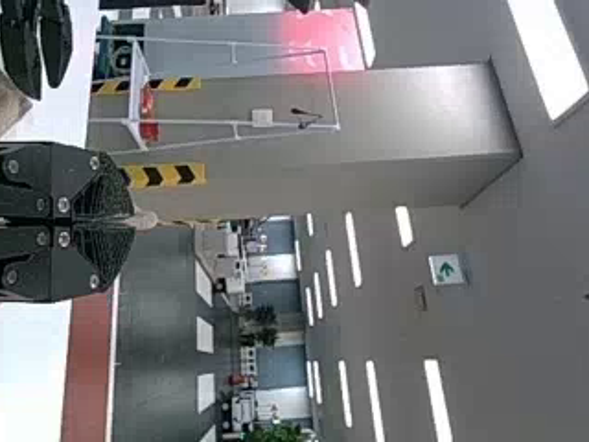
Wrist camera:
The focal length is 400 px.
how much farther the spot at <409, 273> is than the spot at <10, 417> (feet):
13.1
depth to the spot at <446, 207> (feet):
11.3
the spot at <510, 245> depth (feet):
8.7
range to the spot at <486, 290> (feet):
9.7
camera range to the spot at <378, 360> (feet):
19.0
